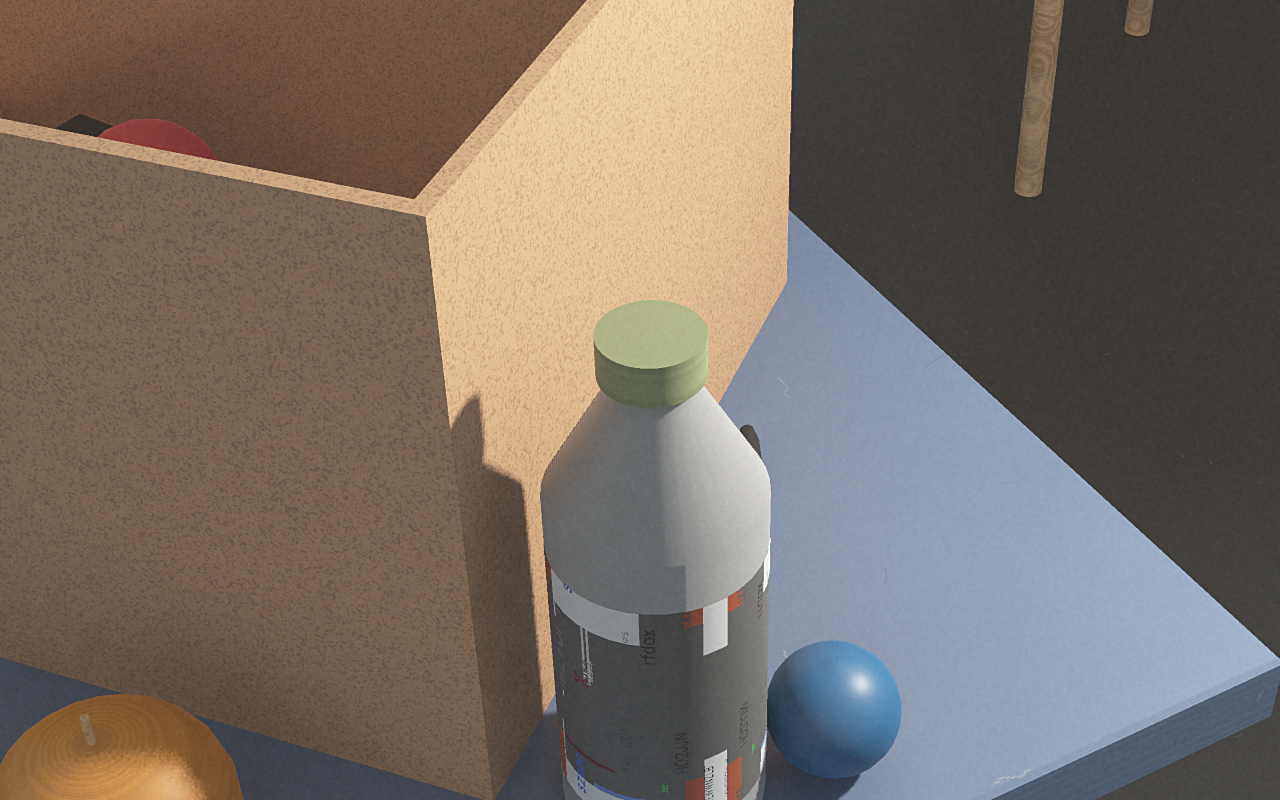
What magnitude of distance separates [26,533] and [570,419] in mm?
178

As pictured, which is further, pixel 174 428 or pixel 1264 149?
pixel 1264 149

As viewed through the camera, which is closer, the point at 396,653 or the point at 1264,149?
the point at 396,653

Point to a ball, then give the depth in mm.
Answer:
[833, 709], 587 mm

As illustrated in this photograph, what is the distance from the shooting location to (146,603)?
61.5 centimetres

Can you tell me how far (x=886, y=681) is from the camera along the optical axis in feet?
1.962

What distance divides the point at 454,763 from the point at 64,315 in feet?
0.599

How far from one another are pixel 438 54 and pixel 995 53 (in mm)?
1511

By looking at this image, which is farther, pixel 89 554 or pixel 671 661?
pixel 89 554

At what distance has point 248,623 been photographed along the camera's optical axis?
601 mm

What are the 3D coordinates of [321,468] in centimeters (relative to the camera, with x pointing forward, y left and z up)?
(54.4, 8.9, -1.9)

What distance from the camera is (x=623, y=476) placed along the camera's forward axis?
512 mm

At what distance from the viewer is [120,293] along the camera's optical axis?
0.531 meters

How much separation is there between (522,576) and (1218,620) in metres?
0.246

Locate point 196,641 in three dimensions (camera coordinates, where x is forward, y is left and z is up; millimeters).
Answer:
(617, 141, -77)

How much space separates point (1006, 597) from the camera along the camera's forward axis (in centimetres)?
67.5

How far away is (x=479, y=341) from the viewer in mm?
521

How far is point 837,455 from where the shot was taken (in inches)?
29.02
